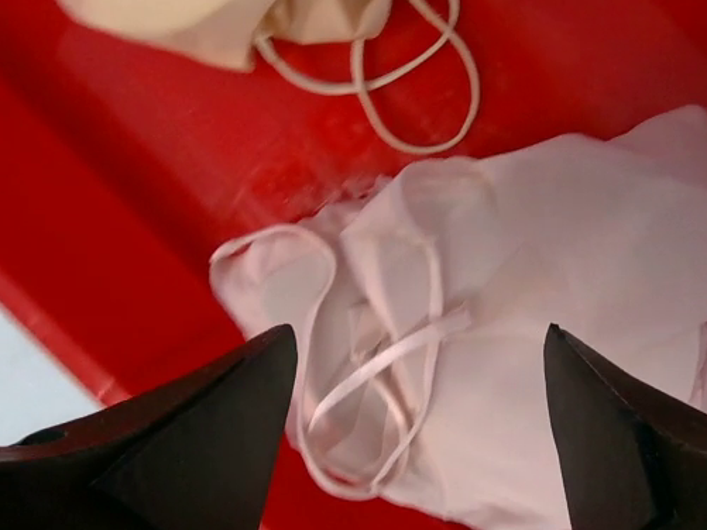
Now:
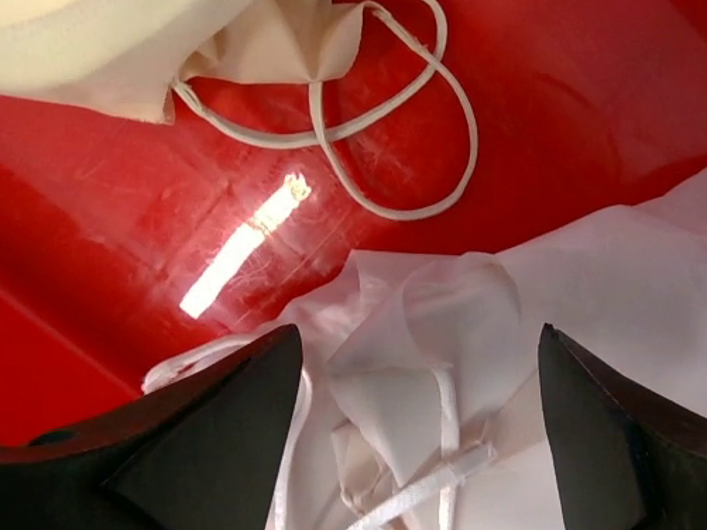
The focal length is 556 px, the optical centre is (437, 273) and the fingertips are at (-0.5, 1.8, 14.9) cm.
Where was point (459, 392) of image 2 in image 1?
[446, 269]
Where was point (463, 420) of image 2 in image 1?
[448, 295]
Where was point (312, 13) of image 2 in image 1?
out of view
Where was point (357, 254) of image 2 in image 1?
[382, 179]
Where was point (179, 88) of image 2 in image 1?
[259, 41]
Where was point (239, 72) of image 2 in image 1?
[303, 33]
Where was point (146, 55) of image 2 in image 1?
[236, 9]
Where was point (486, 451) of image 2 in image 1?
[464, 317]
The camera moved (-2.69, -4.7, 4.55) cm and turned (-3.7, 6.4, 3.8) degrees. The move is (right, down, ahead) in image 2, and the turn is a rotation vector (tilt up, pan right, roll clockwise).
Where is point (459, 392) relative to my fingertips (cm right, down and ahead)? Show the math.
Same point in image 1: (446, 269)
Lens distortion: small
Without the rotation = (446, 269) rotated by (3.7, -6.4, -3.8) degrees = (382, 234)
Shift in y = 234 − 392 = -158 px
Pixels from centre = 234 − 273 = -39 px
Depth = (focal length × move down − pixels from centre × move ahead) ÷ shift = (556 × (-4.7) − (-39) × 4.55) ÷ (-158) = (-2613.2 − (-177.45)) ÷ (-158) = -2435.75 ÷ (-158) = 15.4 cm
Right of the camera = (x − centre x) × depth ÷ focal length = (459 − 437) × 15.4 ÷ 556 = 0.6 cm
Down from the camera = (y − centre y) × depth ÷ focal length = (392 − 273) × 15.4 ÷ 556 = 3.3 cm
Offset = (right, down, depth) − fingertips = (0.6, 3.3, 15.4) − (-0.5, 1.8, 14.9) = (1.1, 1.5, 0.5) cm
Between the fingers? maybe
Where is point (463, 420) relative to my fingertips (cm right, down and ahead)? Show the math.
Same point in image 1: (448, 295)
Lens distortion: small
Without the rotation = (448, 295) rotated by (3.7, -6.4, -3.8) degrees = (386, 260)
Shift in y = 260 − 420 = -160 px
Pixels from centre = 260 − 273 = -13 px
Depth = (focal length × move down − pixels from centre × move ahead) ÷ shift = (556 × (-4.7) − (-13) × 4.55) ÷ (-160) = (-2613.2 − (-59.15)) ÷ (-160) = -2554.05 ÷ (-160) = 16.0 cm
Right of the camera = (x − centre x) × depth ÷ focal length = (463 − 437) × 16.0 ÷ 556 = 0.7 cm
Down from the camera = (y − centre y) × depth ÷ focal length = (420 − 273) × 16.0 ÷ 556 = 4.2 cm
Offset = (right, down, depth) − fingertips = (0.7, 4.2, 16.0) − (-0.5, 1.8, 14.9) = (1.2, 2.4, 1.1) cm
Between the fingers? no
